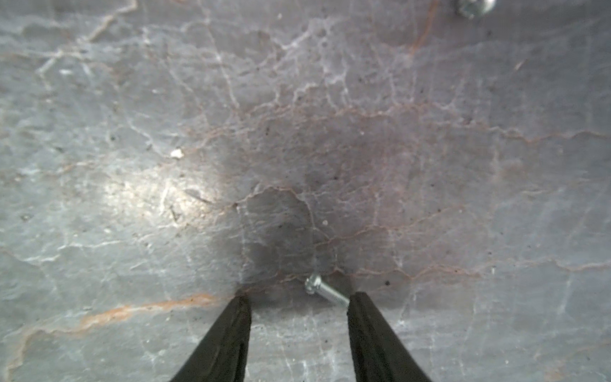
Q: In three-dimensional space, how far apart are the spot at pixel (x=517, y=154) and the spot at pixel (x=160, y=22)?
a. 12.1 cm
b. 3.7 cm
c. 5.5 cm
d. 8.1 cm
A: a. 12.1 cm
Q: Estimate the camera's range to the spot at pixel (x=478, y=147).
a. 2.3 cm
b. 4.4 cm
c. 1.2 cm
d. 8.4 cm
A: d. 8.4 cm
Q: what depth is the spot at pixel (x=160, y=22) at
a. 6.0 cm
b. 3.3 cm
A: a. 6.0 cm
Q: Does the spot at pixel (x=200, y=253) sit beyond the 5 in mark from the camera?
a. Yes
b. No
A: b. No
